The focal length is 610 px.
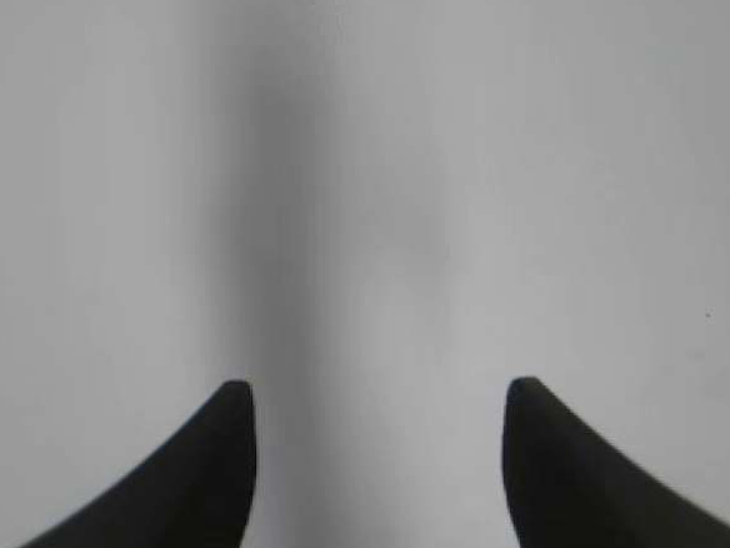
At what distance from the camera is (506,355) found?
1.152 ft

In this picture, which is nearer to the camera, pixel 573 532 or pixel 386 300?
pixel 573 532

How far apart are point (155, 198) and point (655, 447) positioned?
0.318m

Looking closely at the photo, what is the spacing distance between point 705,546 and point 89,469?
1.250 ft

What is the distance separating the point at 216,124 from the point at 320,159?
0.213 feet

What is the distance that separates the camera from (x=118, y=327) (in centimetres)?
37.2

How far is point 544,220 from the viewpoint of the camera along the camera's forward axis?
34.4 centimetres

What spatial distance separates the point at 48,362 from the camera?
1.240 feet

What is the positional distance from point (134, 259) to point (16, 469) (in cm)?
14.9

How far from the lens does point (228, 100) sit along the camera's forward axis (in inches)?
14.04

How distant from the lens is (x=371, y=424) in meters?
0.361

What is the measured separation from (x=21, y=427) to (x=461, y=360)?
0.883 ft

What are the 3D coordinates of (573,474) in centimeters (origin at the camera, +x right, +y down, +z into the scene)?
(2.9, 2.8, 8.7)

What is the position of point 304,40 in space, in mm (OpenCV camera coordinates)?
(-35, -135, 350)

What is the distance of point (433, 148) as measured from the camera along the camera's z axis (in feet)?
1.139

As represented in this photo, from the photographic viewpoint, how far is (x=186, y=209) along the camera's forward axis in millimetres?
363

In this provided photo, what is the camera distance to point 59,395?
0.379 metres

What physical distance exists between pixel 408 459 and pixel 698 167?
0.749 ft

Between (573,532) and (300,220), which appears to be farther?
(300,220)

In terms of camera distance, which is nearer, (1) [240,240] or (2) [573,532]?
(2) [573,532]

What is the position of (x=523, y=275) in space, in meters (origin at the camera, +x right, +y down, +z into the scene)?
(0.089, 0.001, 0.347)
